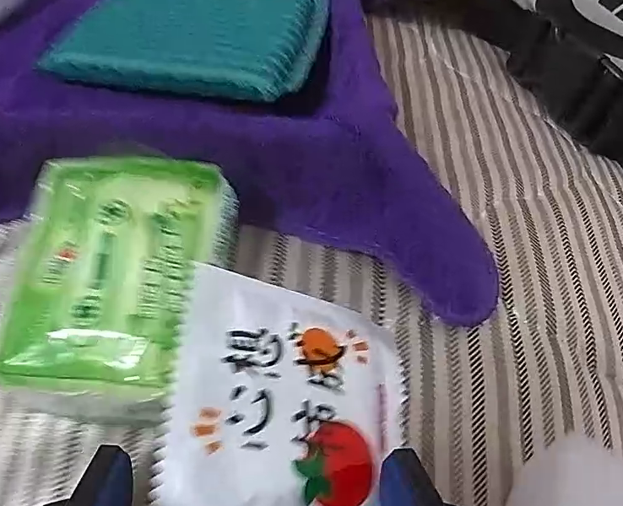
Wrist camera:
> Of the white tomato-printed sachet at (287, 418) and the surface at (109, 504), which one is farther from the camera?
The white tomato-printed sachet at (287, 418).
> Tell me the distance from the viewpoint to the surface at (244, 505). A rough figure will do.
Around 10 centimeters.
> So is the surface at (604, 472) further from the camera than 6 centimeters, would you say?
Yes.
> is the surface at (262, 40) further away than 14 centimeters from cam
Yes.
